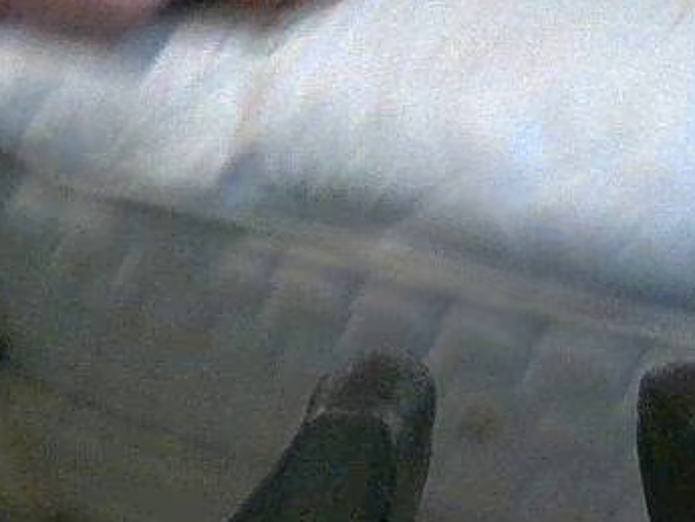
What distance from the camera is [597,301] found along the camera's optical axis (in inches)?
20.23

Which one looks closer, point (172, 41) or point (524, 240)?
point (524, 240)

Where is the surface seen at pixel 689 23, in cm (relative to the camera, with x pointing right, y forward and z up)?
(28.0, 65.3, 19.6)

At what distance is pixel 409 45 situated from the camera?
67.7cm

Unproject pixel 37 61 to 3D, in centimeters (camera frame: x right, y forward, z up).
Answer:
(-25.9, 75.3, 16.8)

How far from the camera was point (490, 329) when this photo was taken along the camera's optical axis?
1.861ft

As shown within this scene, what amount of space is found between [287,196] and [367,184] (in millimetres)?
68

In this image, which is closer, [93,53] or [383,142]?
[383,142]

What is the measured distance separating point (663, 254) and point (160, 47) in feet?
1.519

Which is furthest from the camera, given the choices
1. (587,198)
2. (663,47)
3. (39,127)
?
(39,127)

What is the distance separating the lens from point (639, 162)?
0.509 metres

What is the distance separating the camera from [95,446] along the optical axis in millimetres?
918

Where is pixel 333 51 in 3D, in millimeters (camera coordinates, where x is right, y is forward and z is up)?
(-9, 681, 168)

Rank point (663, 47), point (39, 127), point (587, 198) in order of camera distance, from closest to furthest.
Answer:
point (587, 198), point (663, 47), point (39, 127)

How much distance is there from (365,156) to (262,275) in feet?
0.433

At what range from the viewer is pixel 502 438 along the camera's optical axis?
60.3 centimetres

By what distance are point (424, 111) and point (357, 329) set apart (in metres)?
0.170

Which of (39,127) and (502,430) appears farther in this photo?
(39,127)

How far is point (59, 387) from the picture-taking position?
90.4 cm

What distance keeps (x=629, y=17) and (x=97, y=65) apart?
17.59 inches

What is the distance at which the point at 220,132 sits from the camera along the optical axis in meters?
0.656

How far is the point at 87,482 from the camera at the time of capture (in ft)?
3.173

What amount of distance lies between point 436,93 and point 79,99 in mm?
303
